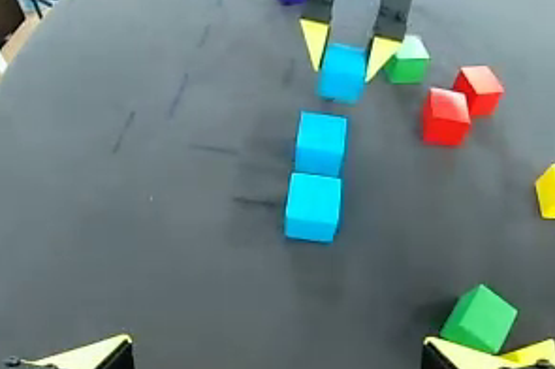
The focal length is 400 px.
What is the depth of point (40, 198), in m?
0.26
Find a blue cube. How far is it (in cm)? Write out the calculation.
Location: (315, 198)
Opposite edges: (309, 240), (317, 175)
Span in the image = √((317 - 309)² + (240 - 175)²) = 65 px
Physical span ≈ 3.9 cm
Distance from the camera = focal length × physical span / span in the image = 400 × 3.9 / 65 = 24.0 cm
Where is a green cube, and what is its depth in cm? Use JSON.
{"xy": [480, 317], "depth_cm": 19.3}
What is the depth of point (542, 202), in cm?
25.3
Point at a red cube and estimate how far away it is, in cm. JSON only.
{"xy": [448, 119], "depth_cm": 25.8}
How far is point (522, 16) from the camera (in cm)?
38.0
